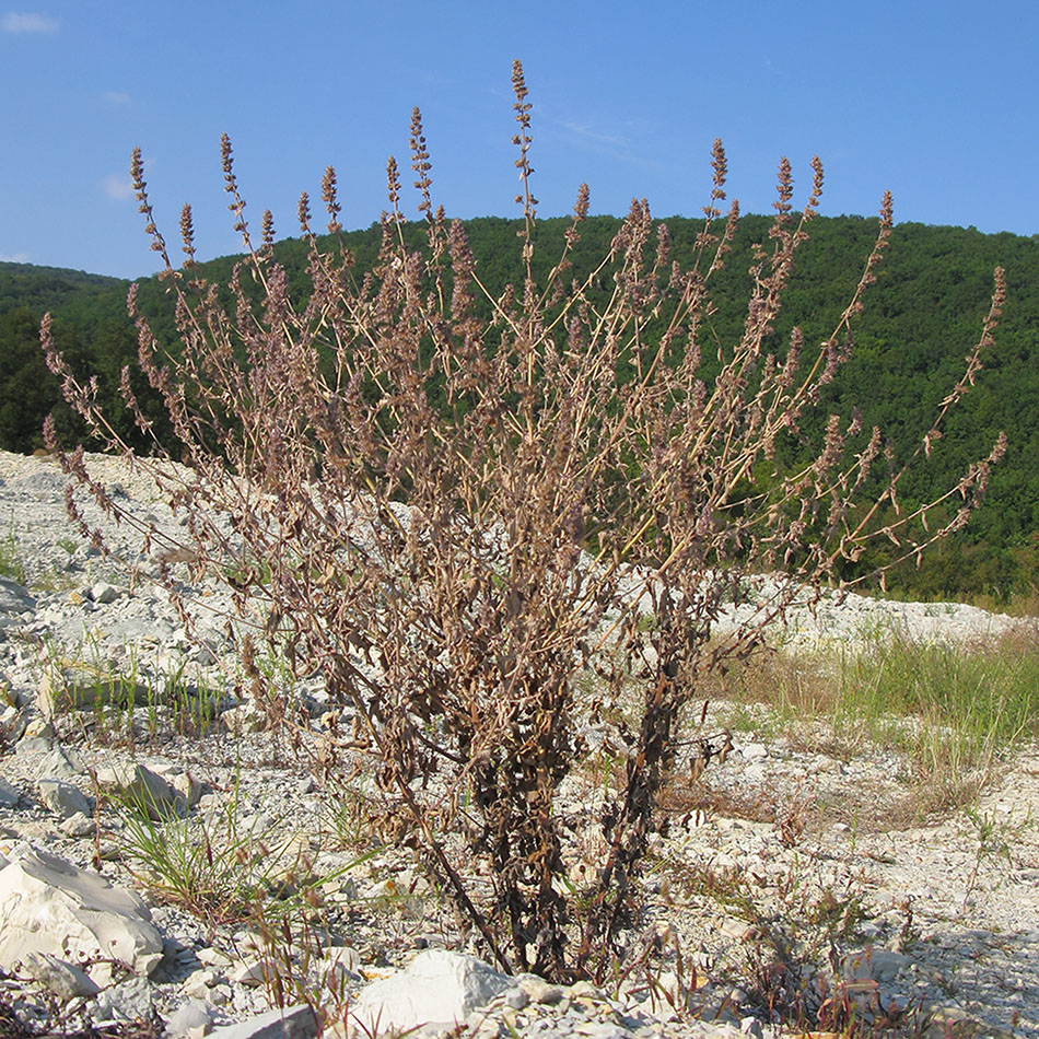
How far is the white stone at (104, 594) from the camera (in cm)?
663.3
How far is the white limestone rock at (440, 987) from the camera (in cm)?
179.9
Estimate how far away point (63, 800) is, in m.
3.26
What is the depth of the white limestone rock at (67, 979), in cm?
199.0
